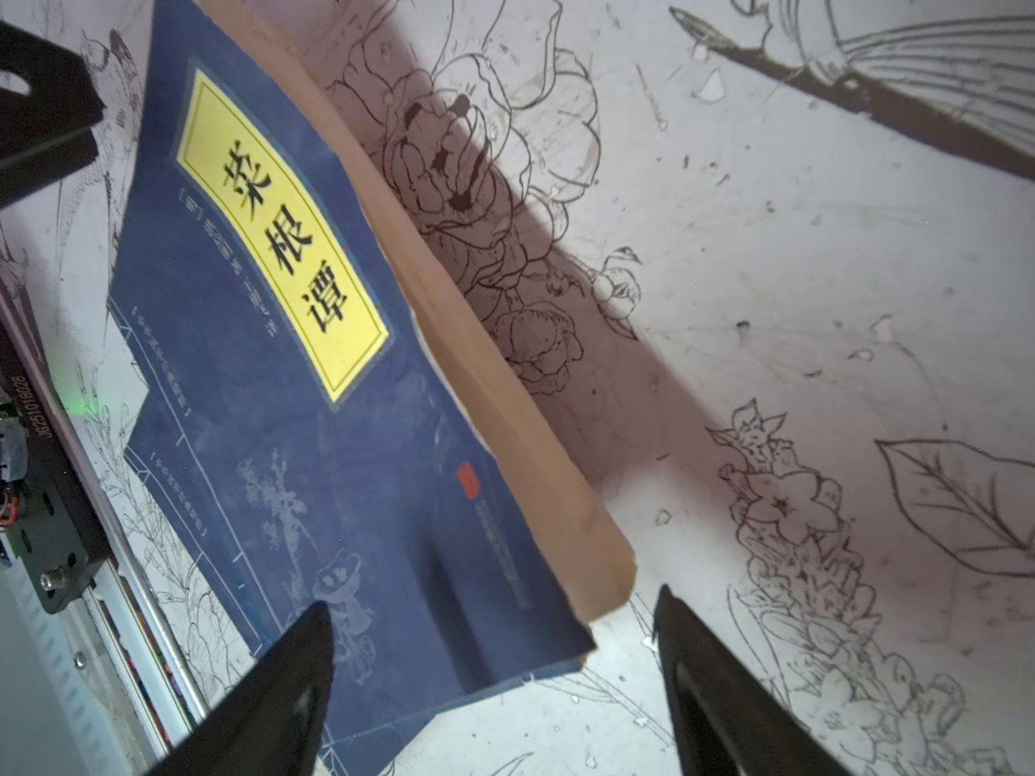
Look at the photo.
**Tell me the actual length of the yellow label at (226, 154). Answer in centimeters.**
9.1 centimeters

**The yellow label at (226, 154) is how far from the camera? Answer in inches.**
5.1 inches

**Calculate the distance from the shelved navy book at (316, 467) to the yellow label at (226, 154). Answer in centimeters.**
9.2 centimeters

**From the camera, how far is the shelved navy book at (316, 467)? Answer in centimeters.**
13.4 centimeters

